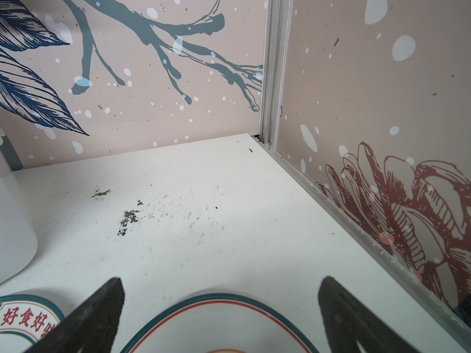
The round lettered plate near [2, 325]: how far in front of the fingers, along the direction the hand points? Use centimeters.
4.3 centimeters
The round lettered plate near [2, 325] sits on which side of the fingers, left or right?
left
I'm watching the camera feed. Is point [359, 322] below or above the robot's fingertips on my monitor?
below
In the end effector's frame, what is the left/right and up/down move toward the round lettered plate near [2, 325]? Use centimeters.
left 19.6 centimeters; down 10.9 centimeters
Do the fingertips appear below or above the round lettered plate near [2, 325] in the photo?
above
